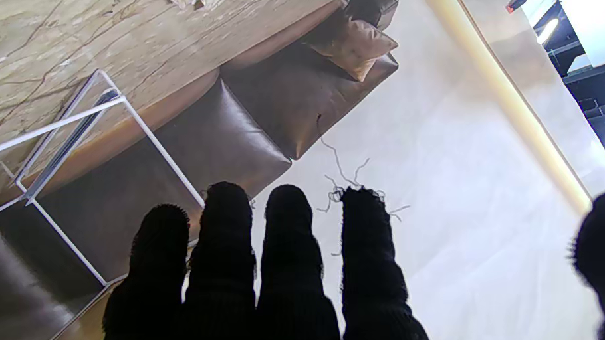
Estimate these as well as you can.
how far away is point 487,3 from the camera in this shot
About 1080 mm.
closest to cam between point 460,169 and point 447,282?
Point 447,282.
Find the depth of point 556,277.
About 932 mm.
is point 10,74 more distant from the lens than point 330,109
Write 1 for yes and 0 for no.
0
